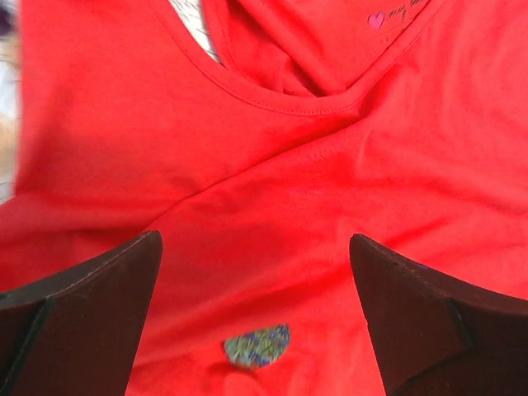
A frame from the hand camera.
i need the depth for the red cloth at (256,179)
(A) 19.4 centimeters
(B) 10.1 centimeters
(A)
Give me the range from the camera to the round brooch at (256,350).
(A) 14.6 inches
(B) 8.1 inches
(B)
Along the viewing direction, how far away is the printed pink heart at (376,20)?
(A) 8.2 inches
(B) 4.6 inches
(A)
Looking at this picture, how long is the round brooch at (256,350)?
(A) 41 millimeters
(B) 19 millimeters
(A)
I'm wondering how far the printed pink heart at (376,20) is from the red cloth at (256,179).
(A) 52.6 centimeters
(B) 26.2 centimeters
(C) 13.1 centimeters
(C)
